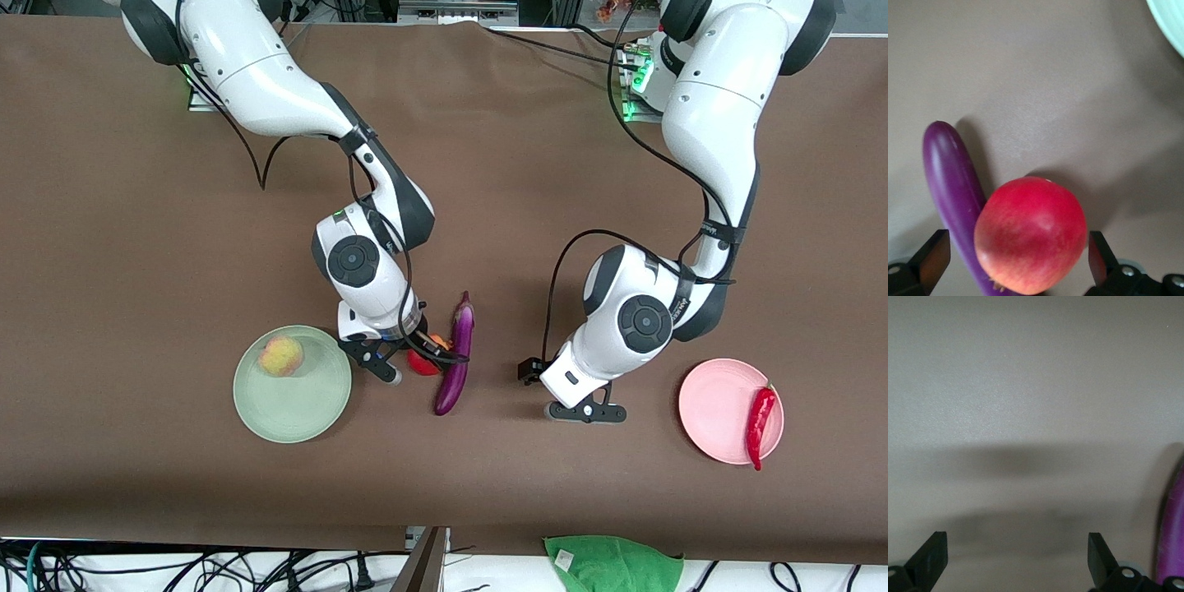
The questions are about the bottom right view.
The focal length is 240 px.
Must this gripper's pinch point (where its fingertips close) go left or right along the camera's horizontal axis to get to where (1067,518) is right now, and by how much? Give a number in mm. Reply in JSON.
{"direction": "right", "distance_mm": 43}

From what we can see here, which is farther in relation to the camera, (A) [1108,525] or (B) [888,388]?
(A) [1108,525]

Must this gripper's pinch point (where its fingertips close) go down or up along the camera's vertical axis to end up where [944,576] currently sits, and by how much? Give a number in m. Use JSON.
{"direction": "down", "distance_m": 0.057}

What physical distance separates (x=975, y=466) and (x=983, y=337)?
0.12 meters

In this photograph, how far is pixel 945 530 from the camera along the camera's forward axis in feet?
0.70

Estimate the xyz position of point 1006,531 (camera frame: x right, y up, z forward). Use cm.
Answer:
(-2.7, -8.2, 22.2)

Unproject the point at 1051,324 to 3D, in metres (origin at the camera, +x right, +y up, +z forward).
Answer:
(0.014, 0.110, 0.221)

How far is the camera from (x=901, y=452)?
8.01 inches

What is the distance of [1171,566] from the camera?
8.95 inches

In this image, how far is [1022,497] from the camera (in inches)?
8.79

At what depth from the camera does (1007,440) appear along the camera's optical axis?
21.8 centimetres

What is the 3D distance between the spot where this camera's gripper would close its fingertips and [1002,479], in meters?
0.07

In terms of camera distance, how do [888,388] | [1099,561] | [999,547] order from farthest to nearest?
[999,547] > [888,388] > [1099,561]

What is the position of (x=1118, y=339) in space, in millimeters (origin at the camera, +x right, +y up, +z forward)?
(80, 101, 232)

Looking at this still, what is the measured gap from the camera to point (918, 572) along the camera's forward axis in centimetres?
11.3

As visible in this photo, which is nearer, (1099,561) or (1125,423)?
(1099,561)

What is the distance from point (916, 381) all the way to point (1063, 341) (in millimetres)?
136

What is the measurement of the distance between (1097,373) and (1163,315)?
92mm

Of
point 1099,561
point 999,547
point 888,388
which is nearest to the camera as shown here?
point 1099,561

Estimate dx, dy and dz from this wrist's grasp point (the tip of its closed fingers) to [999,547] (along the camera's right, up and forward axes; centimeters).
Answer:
(-2.2, -3.3, 5.8)

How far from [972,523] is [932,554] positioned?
0.09 metres

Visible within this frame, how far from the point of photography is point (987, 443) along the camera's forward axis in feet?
0.71

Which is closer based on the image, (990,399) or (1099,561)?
(1099,561)

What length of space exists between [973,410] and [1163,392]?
190mm

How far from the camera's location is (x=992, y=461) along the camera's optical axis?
0.22 meters

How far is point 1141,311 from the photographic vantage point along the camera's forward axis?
9.25 inches

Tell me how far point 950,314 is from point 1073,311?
0.11 m
